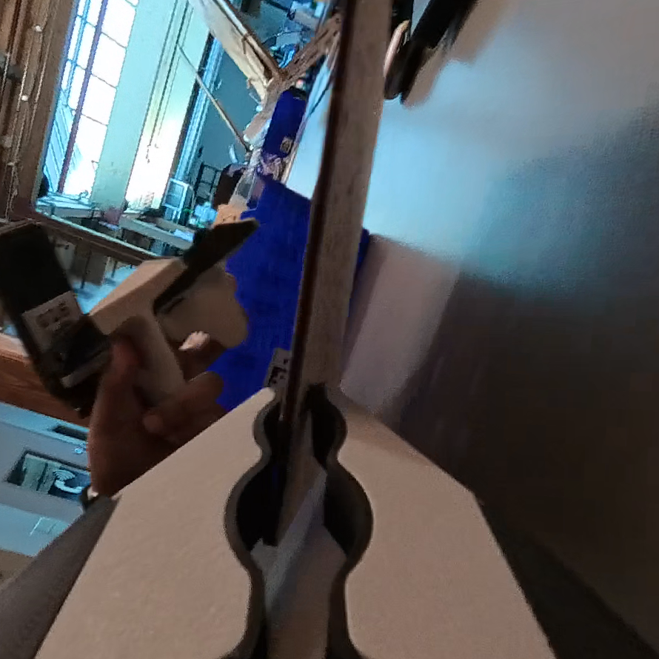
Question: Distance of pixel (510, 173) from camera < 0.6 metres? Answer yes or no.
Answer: yes

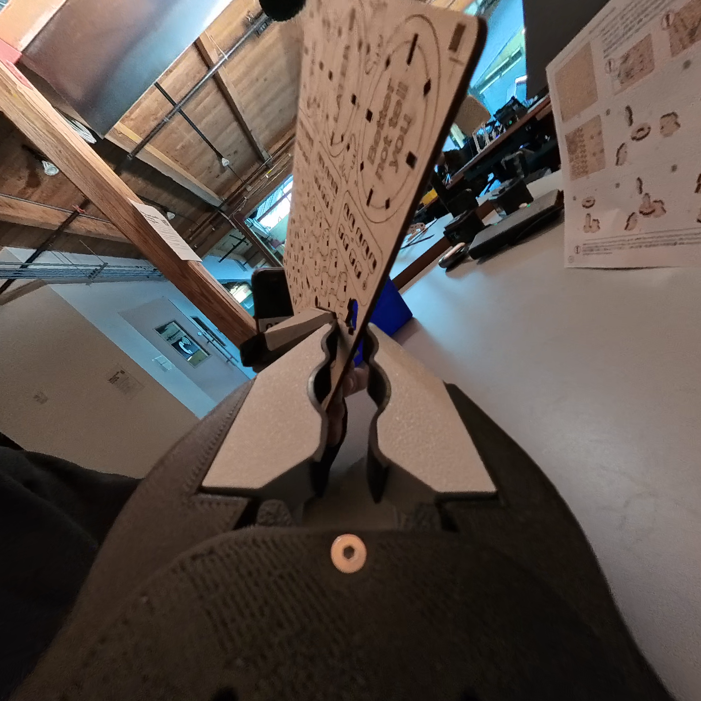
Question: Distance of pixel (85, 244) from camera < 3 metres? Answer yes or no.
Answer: no

